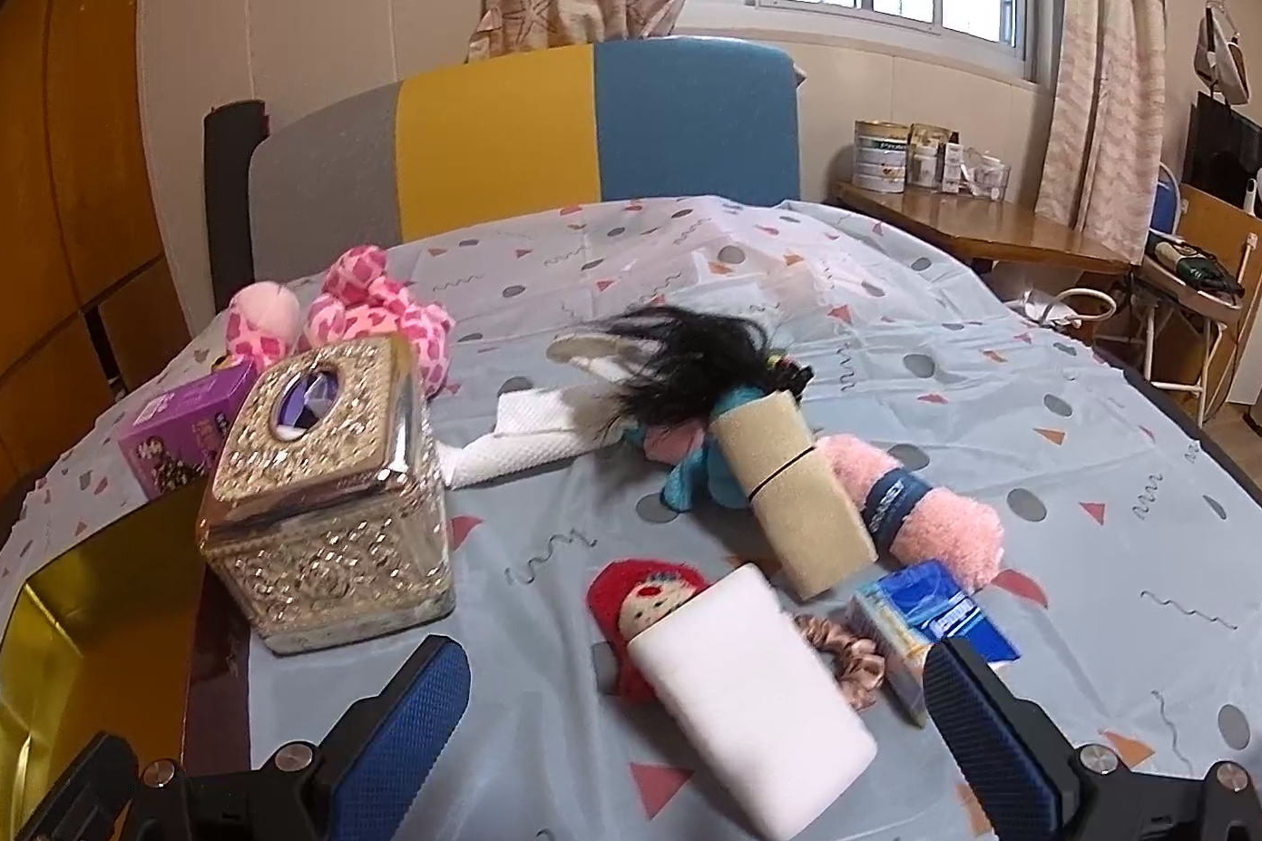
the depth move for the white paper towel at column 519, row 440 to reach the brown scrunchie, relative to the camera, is closer
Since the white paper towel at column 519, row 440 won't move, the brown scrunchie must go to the left in the image to meet it.
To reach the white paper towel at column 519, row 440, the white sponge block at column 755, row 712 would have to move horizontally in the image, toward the left.
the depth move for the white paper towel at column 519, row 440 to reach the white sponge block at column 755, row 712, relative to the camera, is closer
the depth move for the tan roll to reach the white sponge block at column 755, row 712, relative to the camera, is closer
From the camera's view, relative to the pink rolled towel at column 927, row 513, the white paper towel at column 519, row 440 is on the left.
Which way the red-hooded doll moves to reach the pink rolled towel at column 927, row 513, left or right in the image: right.
